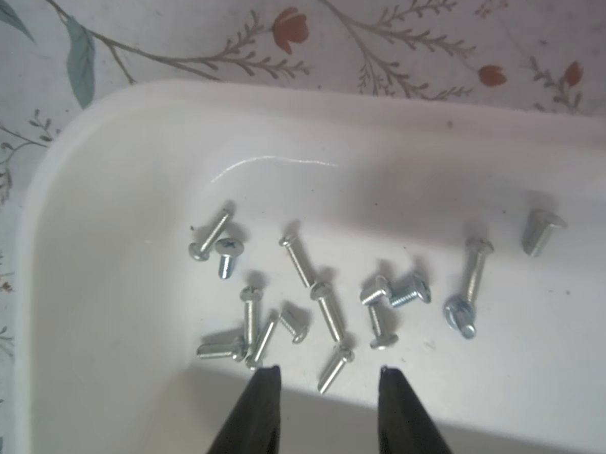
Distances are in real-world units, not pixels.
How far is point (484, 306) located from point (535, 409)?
45 mm

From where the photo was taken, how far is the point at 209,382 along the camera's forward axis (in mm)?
172

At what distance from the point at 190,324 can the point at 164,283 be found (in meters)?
0.023

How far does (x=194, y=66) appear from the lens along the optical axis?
5.94 inches

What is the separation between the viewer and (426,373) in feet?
0.483

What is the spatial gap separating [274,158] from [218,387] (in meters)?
0.105

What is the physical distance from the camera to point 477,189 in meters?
0.125

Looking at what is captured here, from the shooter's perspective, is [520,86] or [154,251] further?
[154,251]

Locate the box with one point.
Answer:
(97, 145)

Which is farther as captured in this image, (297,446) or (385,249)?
(297,446)

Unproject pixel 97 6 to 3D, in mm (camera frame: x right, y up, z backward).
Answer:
(-94, 95, -157)

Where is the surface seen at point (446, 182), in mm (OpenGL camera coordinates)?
(56, 17, -127)

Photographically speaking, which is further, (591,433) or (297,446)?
(297,446)

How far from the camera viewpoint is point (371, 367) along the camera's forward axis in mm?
153

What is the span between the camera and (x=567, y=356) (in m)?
0.131

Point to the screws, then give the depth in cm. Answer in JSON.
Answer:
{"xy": [326, 308], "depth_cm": 15.0}

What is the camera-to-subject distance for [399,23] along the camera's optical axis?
0.126 metres

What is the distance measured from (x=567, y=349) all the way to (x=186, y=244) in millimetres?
162

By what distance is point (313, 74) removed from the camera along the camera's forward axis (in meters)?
0.138
